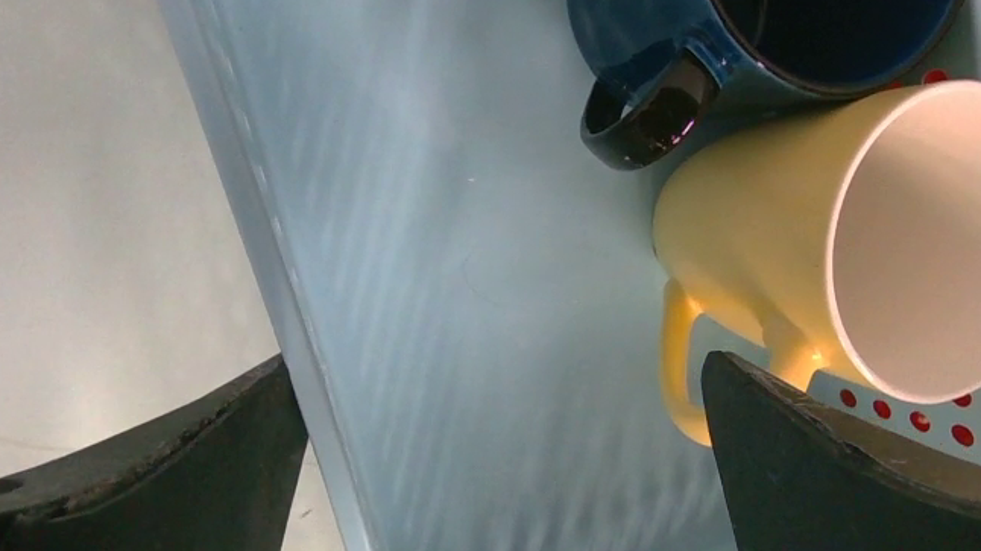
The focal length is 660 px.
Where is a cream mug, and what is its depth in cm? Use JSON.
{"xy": [861, 225], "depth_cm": 20.8}
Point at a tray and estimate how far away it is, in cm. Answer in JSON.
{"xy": [445, 234], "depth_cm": 22.8}
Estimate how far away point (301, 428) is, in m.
0.135
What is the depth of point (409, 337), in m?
0.230
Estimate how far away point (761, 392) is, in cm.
11.6
